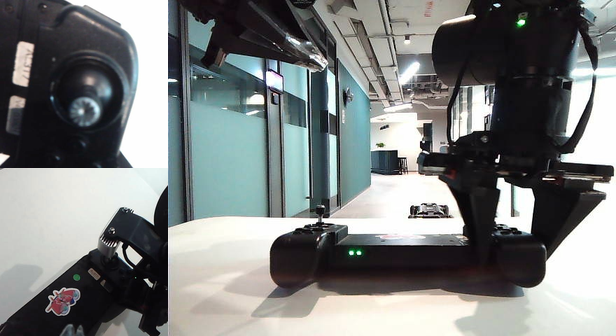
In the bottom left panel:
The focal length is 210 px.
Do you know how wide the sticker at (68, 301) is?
The sticker at (68, 301): about 3.7 cm.
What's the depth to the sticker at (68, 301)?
28.3 cm, roughly.
